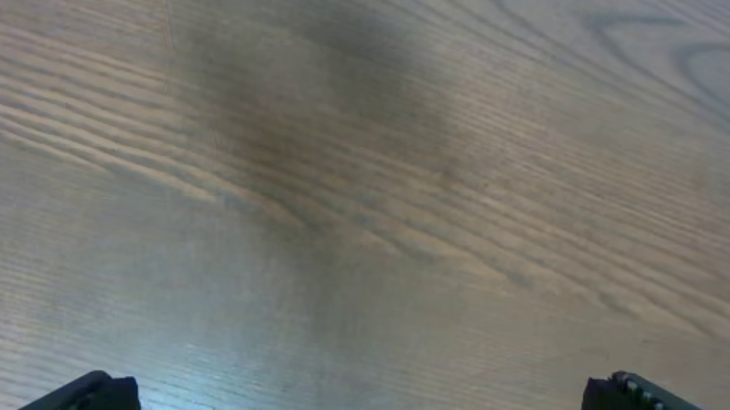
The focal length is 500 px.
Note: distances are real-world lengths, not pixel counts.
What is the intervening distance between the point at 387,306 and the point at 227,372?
0.119 metres

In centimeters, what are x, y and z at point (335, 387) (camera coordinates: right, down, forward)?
(-2.0, 12.6, 33.7)

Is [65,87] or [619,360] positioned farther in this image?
[619,360]

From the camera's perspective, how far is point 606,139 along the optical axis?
42.9 centimetres

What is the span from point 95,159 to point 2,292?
101 millimetres

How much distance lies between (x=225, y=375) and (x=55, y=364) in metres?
0.104

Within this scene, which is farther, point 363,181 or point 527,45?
point 527,45

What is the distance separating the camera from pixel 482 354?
0.365 metres

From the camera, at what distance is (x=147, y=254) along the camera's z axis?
0.329 m

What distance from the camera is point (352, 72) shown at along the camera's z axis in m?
0.390

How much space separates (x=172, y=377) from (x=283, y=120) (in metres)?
0.194

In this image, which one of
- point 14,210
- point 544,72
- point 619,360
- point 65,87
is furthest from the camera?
point 544,72

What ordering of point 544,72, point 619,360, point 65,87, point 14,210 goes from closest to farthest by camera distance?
point 14,210 → point 65,87 → point 619,360 → point 544,72

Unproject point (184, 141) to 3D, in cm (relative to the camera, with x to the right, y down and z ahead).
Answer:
(-12.7, -4.4, 35.1)

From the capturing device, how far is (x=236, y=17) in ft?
1.247

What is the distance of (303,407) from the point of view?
0.329 m

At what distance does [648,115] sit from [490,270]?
0.697 feet

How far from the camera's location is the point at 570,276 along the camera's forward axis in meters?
0.394

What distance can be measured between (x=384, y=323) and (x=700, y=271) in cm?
28.3

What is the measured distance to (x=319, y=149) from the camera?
0.371 m

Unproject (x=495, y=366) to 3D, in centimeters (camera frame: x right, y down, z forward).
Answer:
(9.7, 12.0, 36.5)

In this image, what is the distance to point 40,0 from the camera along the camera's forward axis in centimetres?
35.1

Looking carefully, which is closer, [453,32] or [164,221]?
[164,221]
